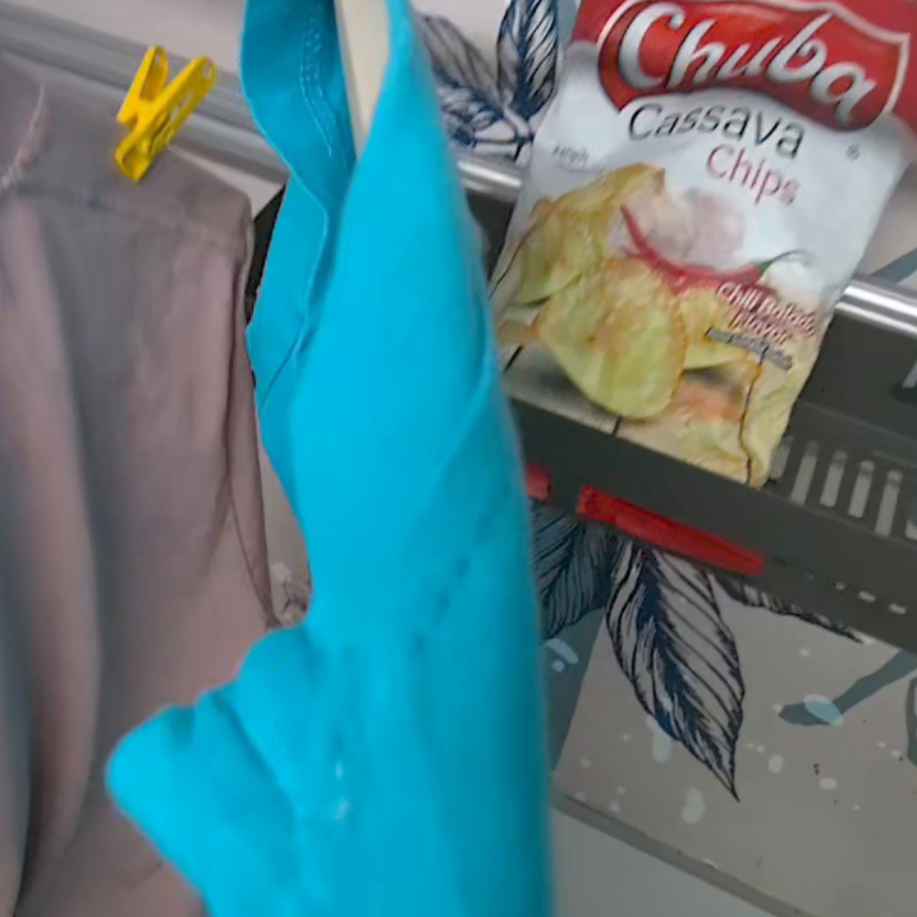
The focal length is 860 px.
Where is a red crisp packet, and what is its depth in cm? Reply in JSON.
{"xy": [759, 62], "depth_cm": 38.7}
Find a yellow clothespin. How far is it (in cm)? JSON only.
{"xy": [163, 120], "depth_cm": 34.8}
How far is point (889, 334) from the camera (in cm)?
41.8
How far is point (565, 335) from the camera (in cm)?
39.4
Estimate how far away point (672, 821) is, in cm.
71.6
